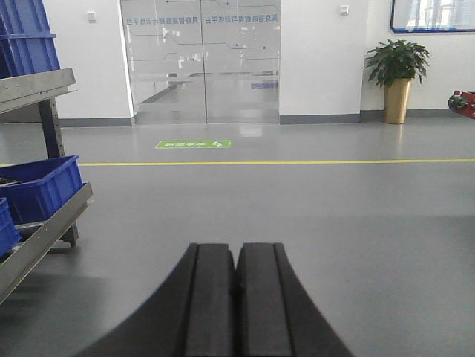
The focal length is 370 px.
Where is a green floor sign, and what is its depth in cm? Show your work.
Pixel: (194, 143)
Edges: (156, 144), (231, 144)
Apparent size = 231 - 156 = 75 px
Real size ~ 72.7 cm
Distance = focal length * real size / apparent size = 370 * 72.7 / 75 = 358.7 cm
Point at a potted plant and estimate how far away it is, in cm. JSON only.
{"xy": [397, 62], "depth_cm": 384.4}
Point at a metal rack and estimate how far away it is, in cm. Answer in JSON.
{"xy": [44, 231], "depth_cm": 131.5}
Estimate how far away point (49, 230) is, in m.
1.343
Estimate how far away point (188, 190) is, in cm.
250.7
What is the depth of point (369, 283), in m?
1.544
